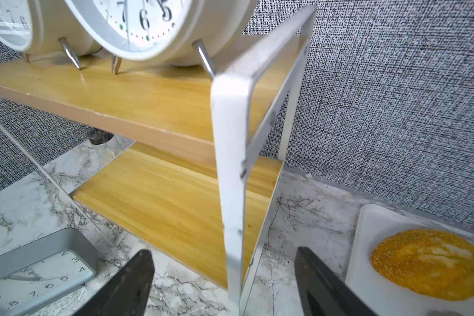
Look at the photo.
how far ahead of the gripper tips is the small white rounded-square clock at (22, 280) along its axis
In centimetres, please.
Approx. 11.0 centimetres
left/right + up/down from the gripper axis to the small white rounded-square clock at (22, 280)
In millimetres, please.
321 millimetres left / 205 millimetres down
